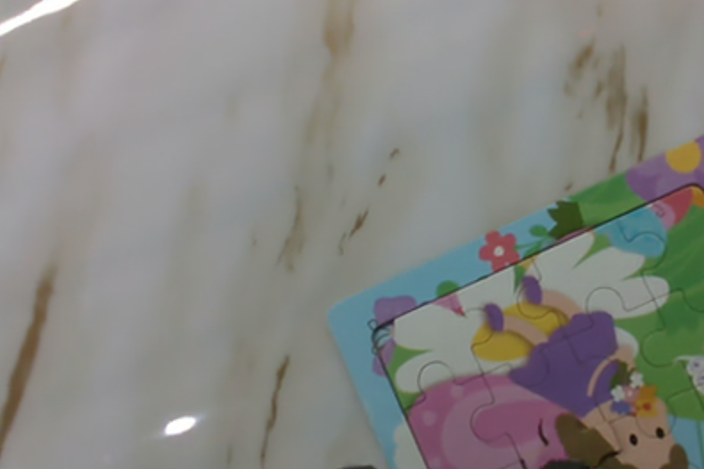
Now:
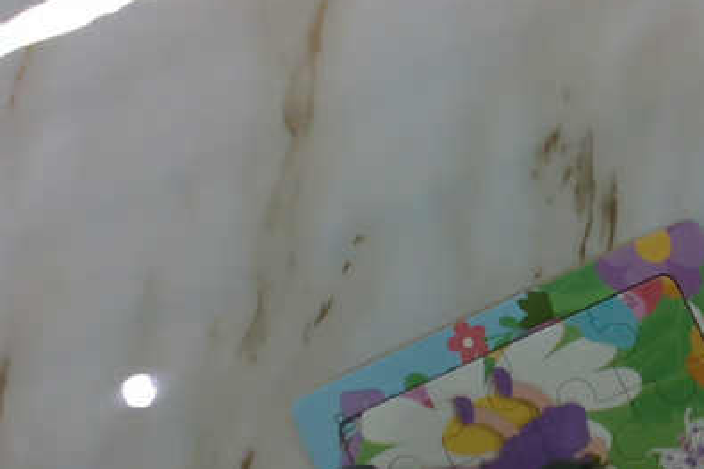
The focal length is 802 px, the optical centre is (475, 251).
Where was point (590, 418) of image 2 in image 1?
[618, 325]
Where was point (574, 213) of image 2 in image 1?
[605, 126]
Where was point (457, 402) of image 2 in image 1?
[487, 309]
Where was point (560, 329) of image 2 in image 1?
[590, 238]
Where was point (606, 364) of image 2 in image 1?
[635, 273]
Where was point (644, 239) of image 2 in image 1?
[674, 150]
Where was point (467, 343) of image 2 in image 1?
[498, 252]
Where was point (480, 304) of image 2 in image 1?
[511, 214]
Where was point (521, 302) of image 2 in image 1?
[551, 211]
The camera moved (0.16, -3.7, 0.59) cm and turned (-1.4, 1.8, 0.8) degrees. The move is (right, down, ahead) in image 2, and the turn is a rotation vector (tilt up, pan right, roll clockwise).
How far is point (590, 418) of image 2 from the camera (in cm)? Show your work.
Same point in image 1: (618, 325)
Lens distortion: small
With the camera's turn undone = (618, 325) rotated by (1.4, -1.8, -0.8) degrees = (593, 303)
Parallax in y = 303 − 418 = -115 px
Pixels from centre = 303 − 251 = 52 px
Depth = (focal length × move down − pixels from centre × move ahead) / parallax = (802 × (-3.7) − 52 × 0.59) / (-115) = (-2967.4 − 30.68) / (-115) = -2998.08 / (-115) = 26.1 cm
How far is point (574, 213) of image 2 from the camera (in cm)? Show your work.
Same point in image 1: (605, 126)
Lens distortion: small
With the camera's turn undone = (605, 126) rotated by (1.4, -1.8, -0.8) degrees = (578, 105)
Parallax in y = 105 − 213 = -108 px
Pixels from centre = 105 − 251 = -146 px
Depth = (focal length × move down − pixels from centre × move ahead) / parallax = (802 × (-3.7) − (-146) × 0.59) / (-108) = (-2967.4 − (-86.14)) / (-108) = -2881.26 / (-108) = 26.7 cm
